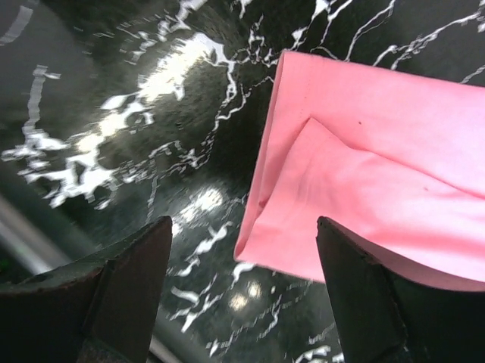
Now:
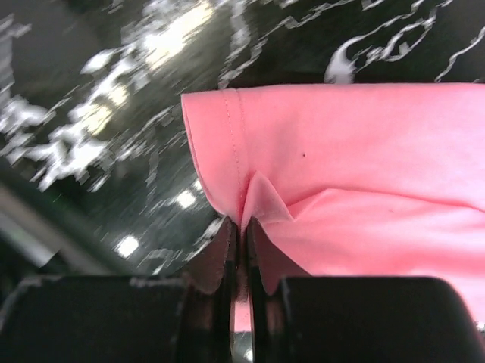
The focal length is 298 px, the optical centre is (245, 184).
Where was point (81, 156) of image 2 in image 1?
[91, 179]
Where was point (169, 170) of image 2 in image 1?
[168, 193]
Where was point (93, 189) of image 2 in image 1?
[100, 207]
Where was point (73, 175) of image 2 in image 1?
[83, 195]
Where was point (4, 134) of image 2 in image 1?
[25, 158]
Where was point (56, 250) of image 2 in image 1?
[55, 266]
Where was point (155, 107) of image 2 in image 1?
[157, 142]
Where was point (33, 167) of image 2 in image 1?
[45, 189]
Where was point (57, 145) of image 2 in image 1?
[71, 169]
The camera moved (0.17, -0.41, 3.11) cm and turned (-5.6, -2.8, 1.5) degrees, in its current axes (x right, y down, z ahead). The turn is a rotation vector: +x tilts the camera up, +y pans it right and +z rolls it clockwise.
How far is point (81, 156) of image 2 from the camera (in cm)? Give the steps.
Match in image 1: (91, 179)
Lens distortion: small
Without the rotation = (91, 179) rotated by (5.6, 2.8, -1.5) degrees = (108, 154)
Parallax in x = 108 - 81 = 27 px
Pixels from centre = 108 - 245 = -137 px
Depth = (focal length * move right - pixels from centre * move ahead) / parallax = (298 * 0.17 - (-137) * 3.11) / 27 = (50.66 - (-426.07)) / 27 = 476.73 / 27 = 17.7 cm
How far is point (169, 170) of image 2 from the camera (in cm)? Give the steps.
Match in image 1: (168, 193)
Lens distortion: small
Without the rotation = (168, 193) rotated by (5.6, 2.8, -1.5) degrees = (183, 166)
Parallax in x = 183 - 169 = 14 px
Pixels from centre = 183 - 245 = -62 px
Depth = (focal length * move right - pixels from centre * move ahead) / parallax = (298 * 0.17 - (-62) * 3.11) / 14 = (50.66 - (-192.82)) / 14 = 243.48 / 14 = 17.4 cm
